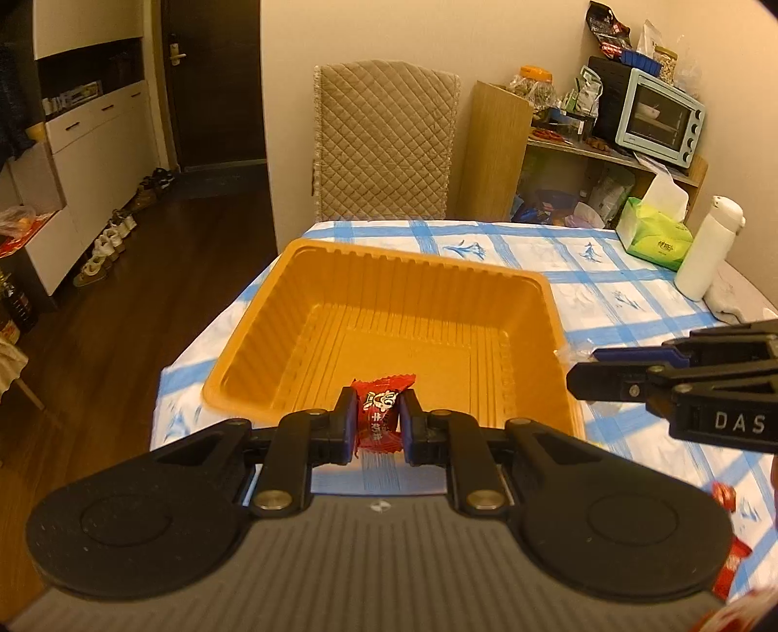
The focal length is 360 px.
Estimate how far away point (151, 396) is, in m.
1.104
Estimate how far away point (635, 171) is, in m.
1.006
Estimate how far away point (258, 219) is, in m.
2.006
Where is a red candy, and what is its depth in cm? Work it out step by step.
Position in the image: (381, 413)
Edges: (383, 377), (390, 453)
Size in the image = √((390 − 383)² + (453 − 377)²) = 76 px
Actual size ≈ 3.2 cm
Distance = focal length × actual size ÷ size in the image = 360 × 3.2 ÷ 76 = 15.2 cm
